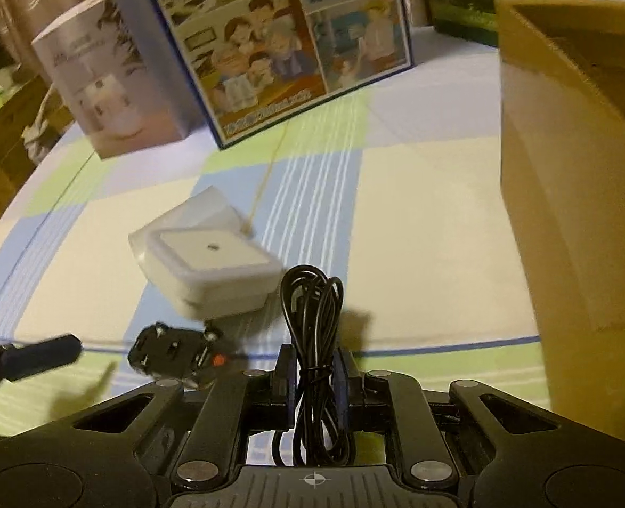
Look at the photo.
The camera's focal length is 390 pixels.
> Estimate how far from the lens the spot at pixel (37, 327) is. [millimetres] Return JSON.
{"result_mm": 270}
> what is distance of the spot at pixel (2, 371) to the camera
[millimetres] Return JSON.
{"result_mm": 161}
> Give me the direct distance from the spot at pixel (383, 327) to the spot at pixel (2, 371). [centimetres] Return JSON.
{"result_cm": 21.0}
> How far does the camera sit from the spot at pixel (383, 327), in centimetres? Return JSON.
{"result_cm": 19.8}
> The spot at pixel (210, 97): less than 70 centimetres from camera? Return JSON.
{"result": true}
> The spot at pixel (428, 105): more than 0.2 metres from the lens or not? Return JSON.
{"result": true}
